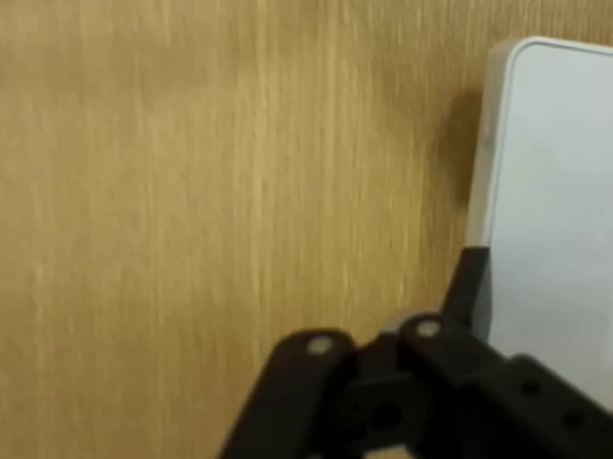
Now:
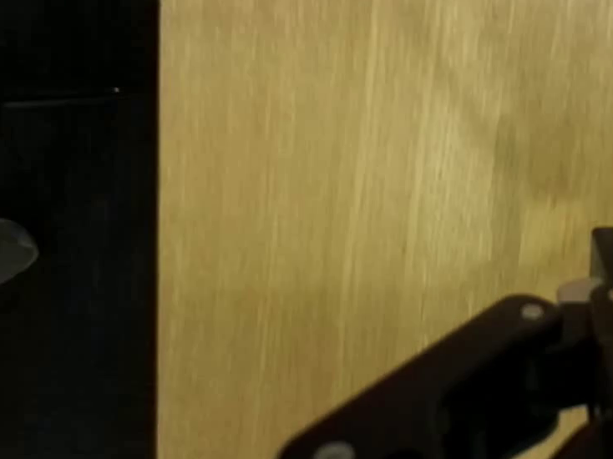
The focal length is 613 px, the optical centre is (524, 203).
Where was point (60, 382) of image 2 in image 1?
out of view
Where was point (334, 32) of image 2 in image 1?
out of view
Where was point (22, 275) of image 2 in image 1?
out of view
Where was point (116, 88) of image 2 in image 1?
out of view
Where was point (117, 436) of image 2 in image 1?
out of view
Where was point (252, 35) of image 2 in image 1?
out of view
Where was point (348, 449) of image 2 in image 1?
on the gripper
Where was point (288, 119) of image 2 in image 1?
out of view
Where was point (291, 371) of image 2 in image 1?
out of view
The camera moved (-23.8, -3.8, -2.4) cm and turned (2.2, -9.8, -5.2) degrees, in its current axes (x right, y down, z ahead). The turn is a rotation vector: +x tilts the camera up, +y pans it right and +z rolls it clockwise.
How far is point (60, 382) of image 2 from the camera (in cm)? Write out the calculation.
In image 1: out of view, so can't triangulate
Depth by eye ≈ 106.1 cm
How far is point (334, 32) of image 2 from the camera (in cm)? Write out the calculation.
In image 1: out of view, so can't triangulate
Depth by eye ≈ 23.8 cm
